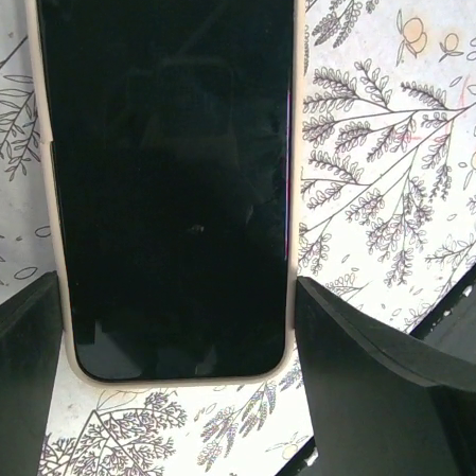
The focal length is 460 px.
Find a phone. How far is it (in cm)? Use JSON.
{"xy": [162, 43], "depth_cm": 12.2}
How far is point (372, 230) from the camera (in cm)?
19.4
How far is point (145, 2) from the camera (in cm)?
11.9
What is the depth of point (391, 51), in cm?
17.3
